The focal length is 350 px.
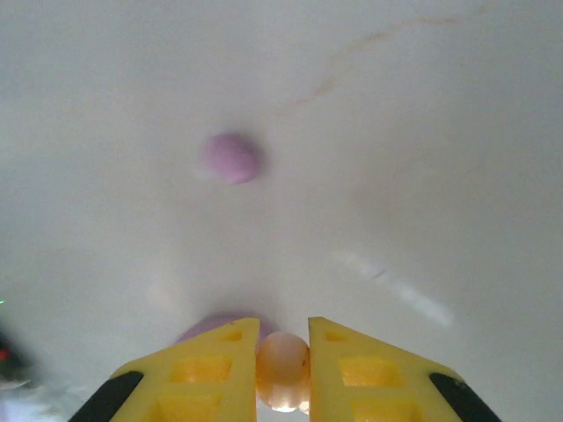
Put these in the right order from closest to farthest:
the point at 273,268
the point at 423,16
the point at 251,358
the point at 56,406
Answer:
1. the point at 251,358
2. the point at 423,16
3. the point at 273,268
4. the point at 56,406

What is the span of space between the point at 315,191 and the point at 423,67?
0.052 metres

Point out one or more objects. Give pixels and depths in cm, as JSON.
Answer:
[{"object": "pink earbud", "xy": [281, 374], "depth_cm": 8.3}]

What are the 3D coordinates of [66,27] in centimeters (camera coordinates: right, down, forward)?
(-9.6, -8.2, 15.4)

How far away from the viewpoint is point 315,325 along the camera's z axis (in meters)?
0.084

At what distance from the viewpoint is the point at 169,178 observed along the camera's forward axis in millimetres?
158

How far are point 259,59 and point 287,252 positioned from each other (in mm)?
74

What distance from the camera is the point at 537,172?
0.092 meters

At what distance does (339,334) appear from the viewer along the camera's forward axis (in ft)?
0.263

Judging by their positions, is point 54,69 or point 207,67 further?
point 54,69

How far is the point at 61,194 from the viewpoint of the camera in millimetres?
207

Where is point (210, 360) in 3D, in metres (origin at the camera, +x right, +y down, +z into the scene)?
(-0.014, 0.031, 0.071)

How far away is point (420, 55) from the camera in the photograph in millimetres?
95

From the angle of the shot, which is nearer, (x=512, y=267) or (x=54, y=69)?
(x=512, y=267)

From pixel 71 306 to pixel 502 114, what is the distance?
0.290 metres

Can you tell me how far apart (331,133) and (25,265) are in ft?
0.908

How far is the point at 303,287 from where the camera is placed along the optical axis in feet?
0.475

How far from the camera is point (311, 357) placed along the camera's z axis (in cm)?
7.2
